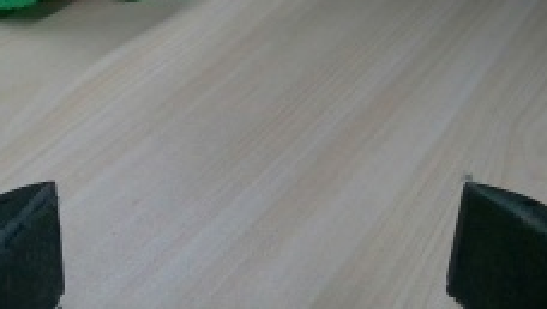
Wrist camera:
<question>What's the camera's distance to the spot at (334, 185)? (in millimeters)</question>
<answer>187 millimeters</answer>
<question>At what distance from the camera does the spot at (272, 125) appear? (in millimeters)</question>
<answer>201 millimeters</answer>
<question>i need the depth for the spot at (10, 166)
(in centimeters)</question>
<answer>16.8 centimeters</answer>
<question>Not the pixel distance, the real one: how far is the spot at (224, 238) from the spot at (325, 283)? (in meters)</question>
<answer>0.034 meters</answer>
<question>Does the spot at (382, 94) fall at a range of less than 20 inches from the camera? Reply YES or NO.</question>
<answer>YES</answer>
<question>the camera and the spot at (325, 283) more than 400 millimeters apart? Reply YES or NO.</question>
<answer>NO</answer>
